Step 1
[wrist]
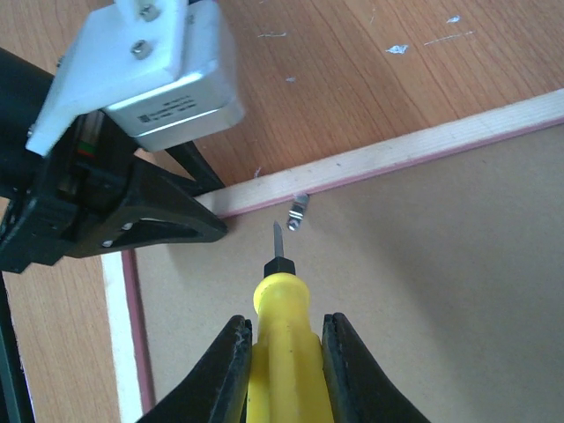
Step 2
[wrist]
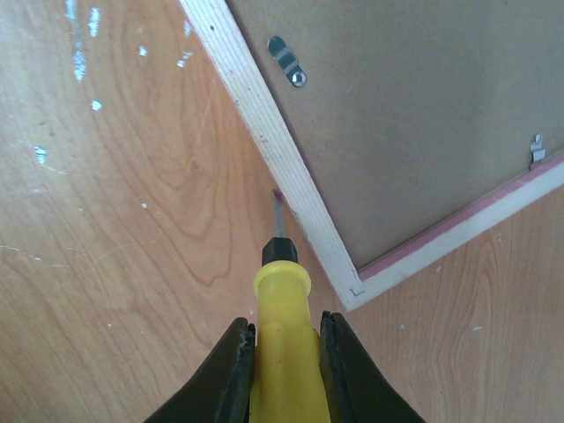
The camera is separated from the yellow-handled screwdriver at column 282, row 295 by 9.8 centimetres.
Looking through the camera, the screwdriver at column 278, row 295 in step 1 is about 10.5 centimetres away.
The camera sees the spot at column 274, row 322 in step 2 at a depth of 8.5 centimetres.
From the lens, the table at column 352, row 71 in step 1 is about 22.3 centimetres away.
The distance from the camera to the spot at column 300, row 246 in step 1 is 20.4 centimetres.
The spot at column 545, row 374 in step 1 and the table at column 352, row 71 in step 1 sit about 19.7 centimetres from each other.
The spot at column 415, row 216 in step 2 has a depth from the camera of 20.7 centimetres.
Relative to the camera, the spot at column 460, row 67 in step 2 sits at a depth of 17.7 centimetres.
